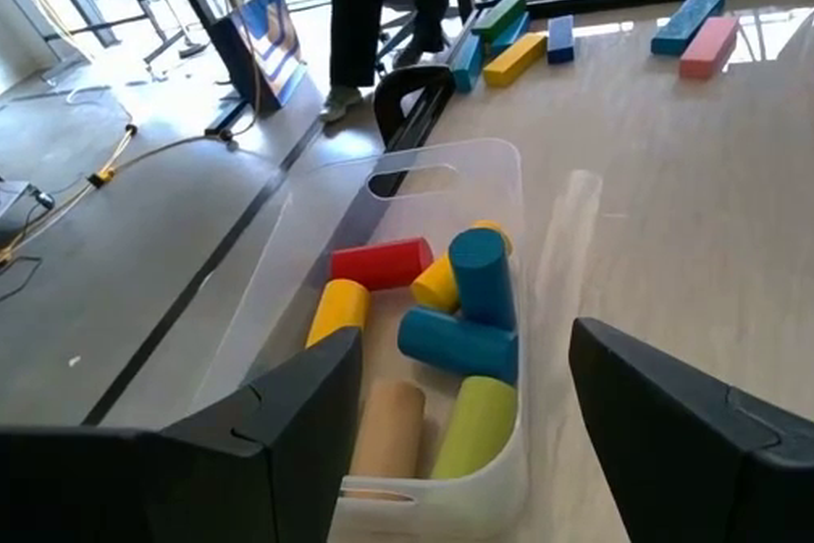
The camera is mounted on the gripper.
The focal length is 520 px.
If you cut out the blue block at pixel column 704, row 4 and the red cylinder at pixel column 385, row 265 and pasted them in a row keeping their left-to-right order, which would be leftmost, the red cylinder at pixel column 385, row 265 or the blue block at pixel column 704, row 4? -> The red cylinder.
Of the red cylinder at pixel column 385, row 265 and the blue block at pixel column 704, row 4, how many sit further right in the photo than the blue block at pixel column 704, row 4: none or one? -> None.
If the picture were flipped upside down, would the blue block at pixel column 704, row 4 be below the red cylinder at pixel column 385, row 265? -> Yes.
